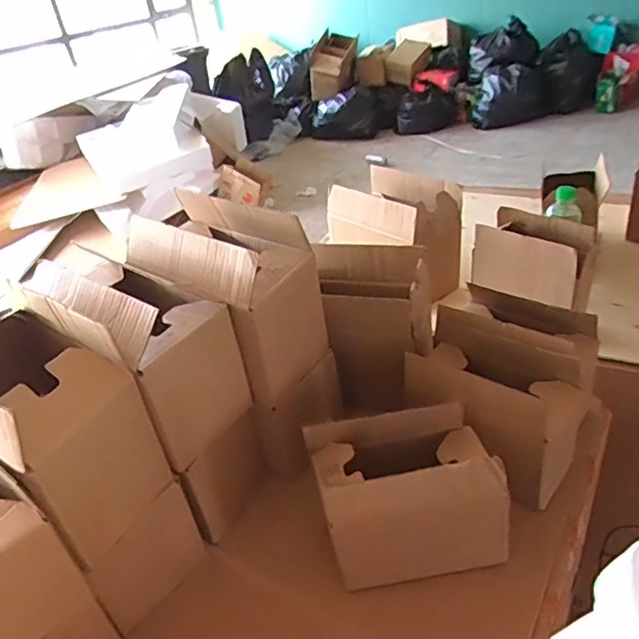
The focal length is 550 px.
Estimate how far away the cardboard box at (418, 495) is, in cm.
64.0
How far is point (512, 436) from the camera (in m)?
0.68
